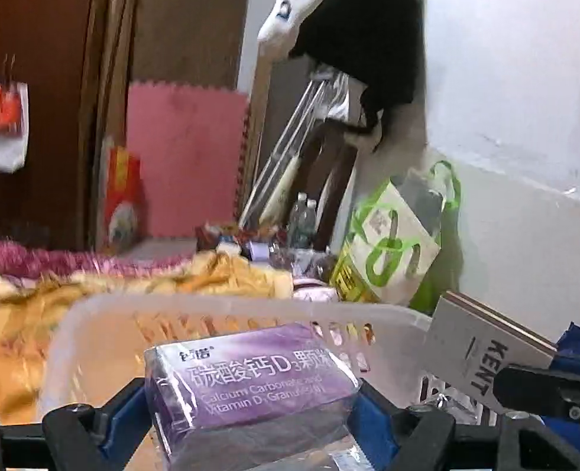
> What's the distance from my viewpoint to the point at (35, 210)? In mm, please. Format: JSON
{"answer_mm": 1973}
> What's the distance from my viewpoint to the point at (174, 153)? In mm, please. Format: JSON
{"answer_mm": 2496}
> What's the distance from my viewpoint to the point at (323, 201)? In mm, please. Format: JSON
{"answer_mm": 1583}
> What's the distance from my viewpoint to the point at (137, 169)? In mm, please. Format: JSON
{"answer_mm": 2354}
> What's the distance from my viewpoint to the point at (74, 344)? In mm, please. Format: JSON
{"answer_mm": 224}
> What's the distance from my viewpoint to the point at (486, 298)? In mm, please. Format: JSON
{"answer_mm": 923}
